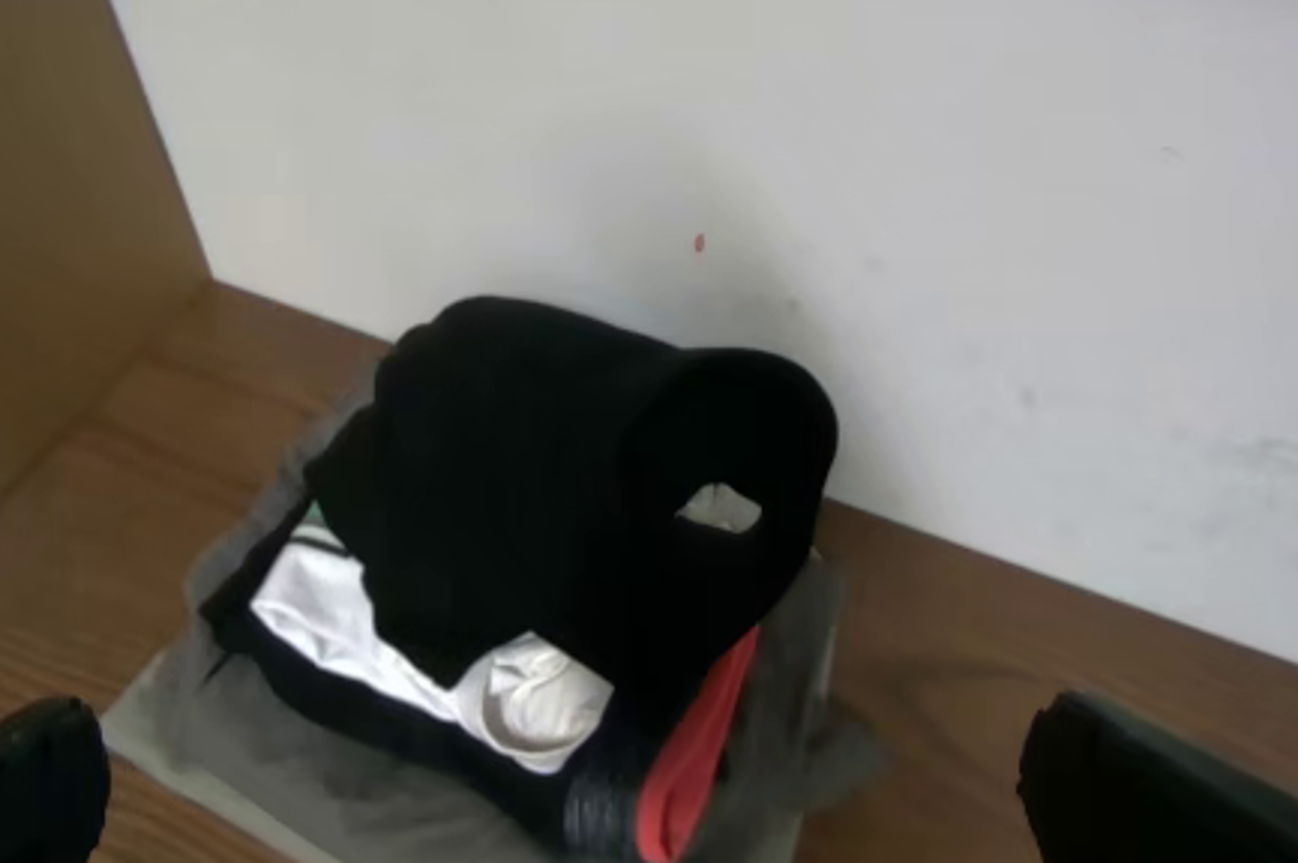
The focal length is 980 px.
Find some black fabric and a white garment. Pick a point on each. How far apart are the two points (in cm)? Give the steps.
Black fabric: pixel (508, 477), depth ≈ 44.3 cm
White garment: pixel (526, 699), depth ≈ 43.1 cm
Difference across the image ≈ 9.8 cm
Depth difference = 44.3 - 43.1 = 1.2 cm
Total distance = sqrt(difference across the image^2 + depth difference^2) = sqrt(9.8^2 + 1.2^2) = 9.9 cm
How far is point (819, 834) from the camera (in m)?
0.48
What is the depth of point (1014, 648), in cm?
54.7
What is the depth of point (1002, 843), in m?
0.48
